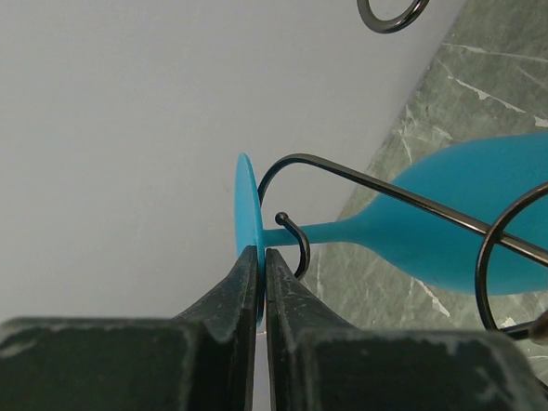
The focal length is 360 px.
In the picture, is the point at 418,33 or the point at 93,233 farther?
the point at 418,33

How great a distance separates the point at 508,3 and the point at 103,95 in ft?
1.443

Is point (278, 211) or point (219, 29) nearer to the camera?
point (219, 29)

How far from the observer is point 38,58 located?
0.298 m

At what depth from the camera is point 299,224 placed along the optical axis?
0.568 meters

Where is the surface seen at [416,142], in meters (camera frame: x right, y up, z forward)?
(0.189, 0.083, 0.486)

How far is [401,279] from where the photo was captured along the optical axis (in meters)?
0.488

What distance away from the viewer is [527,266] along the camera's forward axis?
0.149 meters

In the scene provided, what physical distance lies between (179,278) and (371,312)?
0.921 feet

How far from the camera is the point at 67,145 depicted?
0.349 m

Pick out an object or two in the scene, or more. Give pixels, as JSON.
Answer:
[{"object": "blue wine glass", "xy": [435, 236]}]

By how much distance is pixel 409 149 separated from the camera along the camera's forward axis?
1.624ft

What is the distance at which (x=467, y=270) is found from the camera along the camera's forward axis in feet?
0.501

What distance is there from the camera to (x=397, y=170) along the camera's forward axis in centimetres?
50.6

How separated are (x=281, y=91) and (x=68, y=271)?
334mm

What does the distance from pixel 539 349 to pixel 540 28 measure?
0.322 metres

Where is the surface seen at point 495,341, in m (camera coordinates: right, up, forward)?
(0.021, -0.013, 0.034)

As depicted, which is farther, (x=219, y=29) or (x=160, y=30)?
(x=219, y=29)
